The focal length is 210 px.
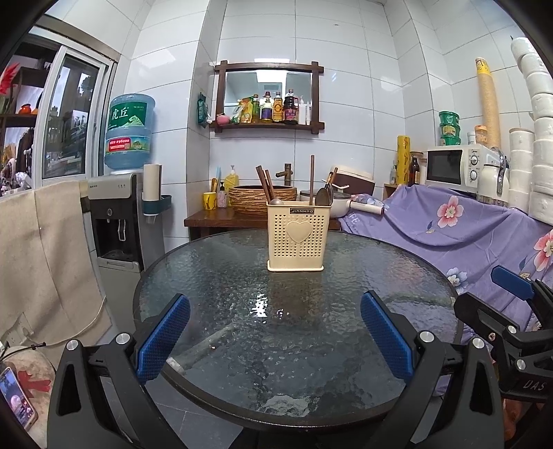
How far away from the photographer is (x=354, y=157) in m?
1.39

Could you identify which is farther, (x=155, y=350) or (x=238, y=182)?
(x=238, y=182)

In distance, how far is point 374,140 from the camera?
135.4 cm

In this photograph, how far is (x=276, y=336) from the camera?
0.28 meters

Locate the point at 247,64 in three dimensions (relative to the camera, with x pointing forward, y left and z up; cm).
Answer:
(114.1, 20.4, 119.0)

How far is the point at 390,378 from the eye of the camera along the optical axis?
187mm

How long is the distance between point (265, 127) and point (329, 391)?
1.44m

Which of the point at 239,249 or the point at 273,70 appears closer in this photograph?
the point at 239,249

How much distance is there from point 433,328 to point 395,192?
1146mm

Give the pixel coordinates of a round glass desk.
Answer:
(214,311)

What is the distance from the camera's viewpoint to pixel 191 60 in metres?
0.83

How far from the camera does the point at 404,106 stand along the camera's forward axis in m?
1.25

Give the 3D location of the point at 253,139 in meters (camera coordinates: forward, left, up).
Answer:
(1.351, 0.158, 0.637)

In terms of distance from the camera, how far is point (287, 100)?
118.9 centimetres

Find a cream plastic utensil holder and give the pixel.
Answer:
(298, 235)

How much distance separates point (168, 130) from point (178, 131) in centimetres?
6.6

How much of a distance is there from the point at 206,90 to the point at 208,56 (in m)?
0.27

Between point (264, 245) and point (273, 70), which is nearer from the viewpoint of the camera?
point (264, 245)

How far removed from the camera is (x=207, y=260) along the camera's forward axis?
540 millimetres
